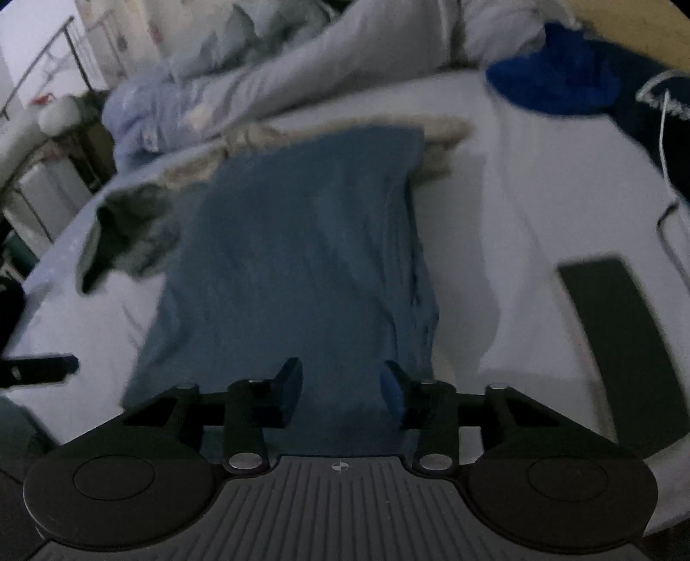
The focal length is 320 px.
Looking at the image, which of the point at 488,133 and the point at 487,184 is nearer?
the point at 487,184

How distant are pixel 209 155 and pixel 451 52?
2.097 feet

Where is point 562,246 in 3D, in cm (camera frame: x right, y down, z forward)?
(18.9, -3.7, 22.8)

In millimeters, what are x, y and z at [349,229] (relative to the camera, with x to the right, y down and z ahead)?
(8, -47, 253)

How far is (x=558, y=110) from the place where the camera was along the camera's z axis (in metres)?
0.39

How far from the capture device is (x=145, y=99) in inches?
28.44

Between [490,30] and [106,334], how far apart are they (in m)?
0.94

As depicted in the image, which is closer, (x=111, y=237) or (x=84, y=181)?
(x=111, y=237)

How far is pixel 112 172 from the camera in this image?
4.023 ft

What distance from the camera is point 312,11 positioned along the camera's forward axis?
551 millimetres

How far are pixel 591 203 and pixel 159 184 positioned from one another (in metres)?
0.64

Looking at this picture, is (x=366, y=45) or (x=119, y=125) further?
(x=119, y=125)

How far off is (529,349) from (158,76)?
1162mm

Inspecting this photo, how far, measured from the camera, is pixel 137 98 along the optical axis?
0.73m

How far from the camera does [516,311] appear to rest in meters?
0.20

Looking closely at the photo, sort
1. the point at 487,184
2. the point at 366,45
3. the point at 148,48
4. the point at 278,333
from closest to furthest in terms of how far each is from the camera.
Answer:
the point at 278,333 → the point at 487,184 → the point at 366,45 → the point at 148,48

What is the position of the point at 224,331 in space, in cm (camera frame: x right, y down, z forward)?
(-8.8, 3.2, 23.8)

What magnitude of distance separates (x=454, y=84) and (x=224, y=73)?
1.908ft

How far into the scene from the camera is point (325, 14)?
1.835ft

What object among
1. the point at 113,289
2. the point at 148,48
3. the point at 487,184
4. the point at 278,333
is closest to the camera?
the point at 278,333

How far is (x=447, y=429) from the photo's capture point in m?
0.07

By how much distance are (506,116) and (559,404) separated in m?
0.44

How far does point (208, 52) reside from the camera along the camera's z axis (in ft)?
2.16
